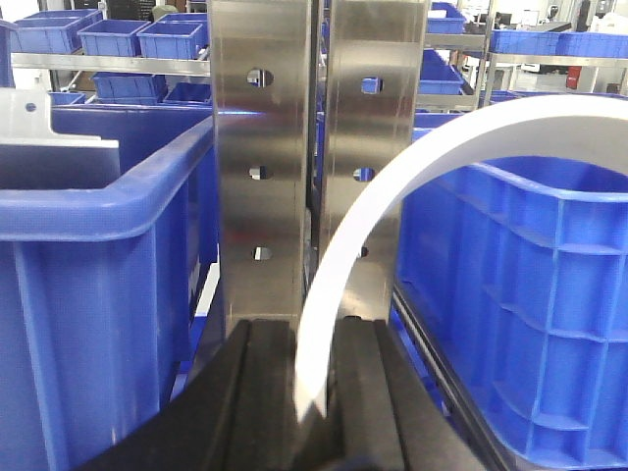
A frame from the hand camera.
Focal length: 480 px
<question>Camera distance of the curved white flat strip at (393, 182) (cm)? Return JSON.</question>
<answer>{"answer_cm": 11.7}</answer>
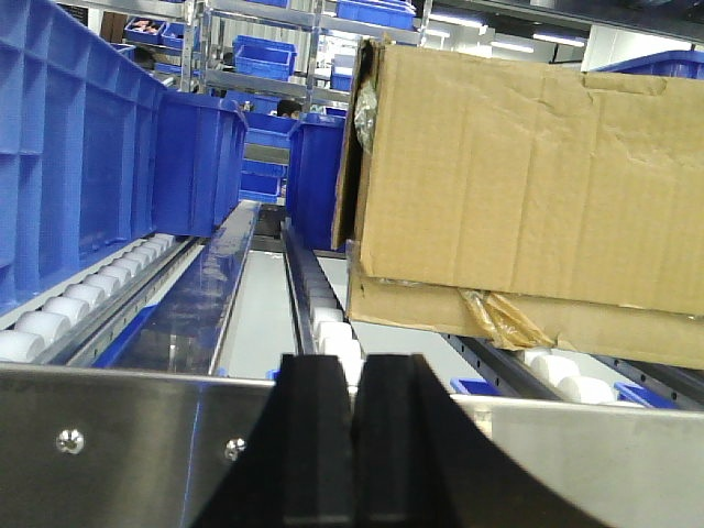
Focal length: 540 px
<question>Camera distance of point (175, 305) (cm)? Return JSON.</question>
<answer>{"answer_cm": 30.3}</answer>
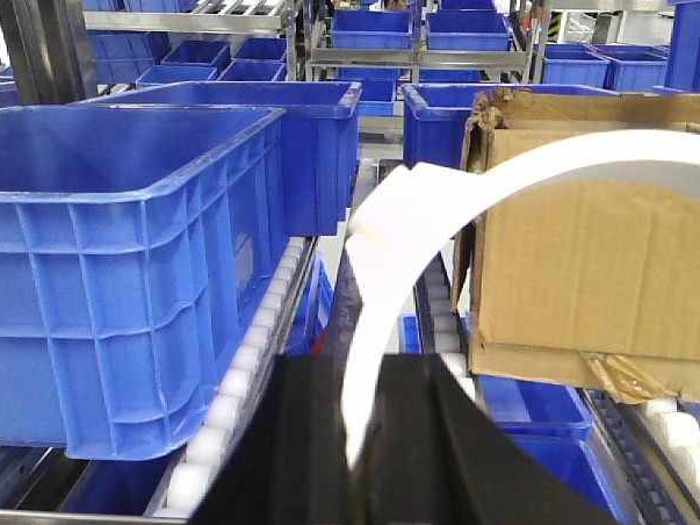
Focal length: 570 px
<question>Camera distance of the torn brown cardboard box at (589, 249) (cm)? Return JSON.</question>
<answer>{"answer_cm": 39.4}</answer>
